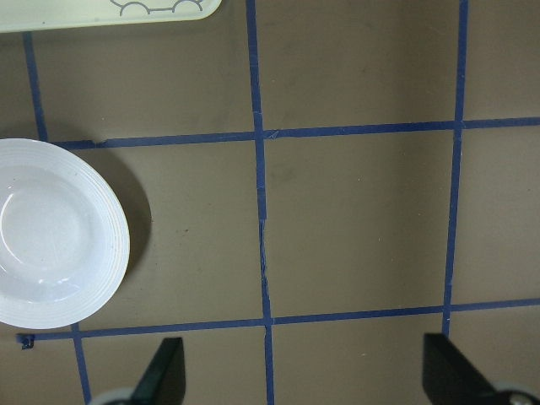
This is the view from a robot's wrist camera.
> Find the distance between the empty white round plate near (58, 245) and the camera. Tell me briefly.
It's 46.7 cm away.
> Give the lateral move that would center the gripper on the empty white round plate. Tell me briefly.
It's 26.9 cm to the left.
